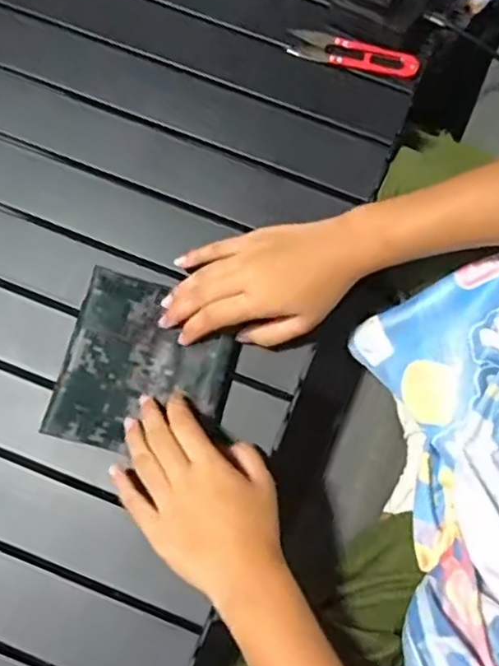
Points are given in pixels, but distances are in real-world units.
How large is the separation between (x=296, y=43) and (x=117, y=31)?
16.6cm

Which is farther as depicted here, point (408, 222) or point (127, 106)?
point (127, 106)

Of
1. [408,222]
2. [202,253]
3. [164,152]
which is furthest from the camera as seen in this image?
[164,152]

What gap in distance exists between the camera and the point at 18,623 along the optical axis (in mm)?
459

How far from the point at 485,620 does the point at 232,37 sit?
1.680 ft

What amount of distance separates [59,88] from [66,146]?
5.6cm

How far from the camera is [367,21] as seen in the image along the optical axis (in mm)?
540

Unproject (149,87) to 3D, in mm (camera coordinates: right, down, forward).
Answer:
(-88, -217, 554)

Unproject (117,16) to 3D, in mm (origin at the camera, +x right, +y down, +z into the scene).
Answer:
(-120, -290, 575)

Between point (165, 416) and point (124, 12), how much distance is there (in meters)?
0.37

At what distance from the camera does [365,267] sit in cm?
45.6

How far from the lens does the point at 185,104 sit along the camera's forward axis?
54.8 cm

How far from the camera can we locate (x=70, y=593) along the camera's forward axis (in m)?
0.47

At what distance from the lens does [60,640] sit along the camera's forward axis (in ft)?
1.51

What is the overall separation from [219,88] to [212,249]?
6.33 inches

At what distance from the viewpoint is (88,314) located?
48.5cm

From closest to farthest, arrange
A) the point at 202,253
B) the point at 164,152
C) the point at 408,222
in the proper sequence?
the point at 408,222
the point at 202,253
the point at 164,152

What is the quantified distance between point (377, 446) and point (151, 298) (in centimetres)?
24.3

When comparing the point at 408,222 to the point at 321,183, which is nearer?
the point at 408,222

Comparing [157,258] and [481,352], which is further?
[157,258]

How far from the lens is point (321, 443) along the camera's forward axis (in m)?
0.72

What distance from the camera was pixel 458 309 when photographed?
0.48 meters

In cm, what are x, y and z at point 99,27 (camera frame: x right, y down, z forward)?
(-13.9, -28.3, 58.1)
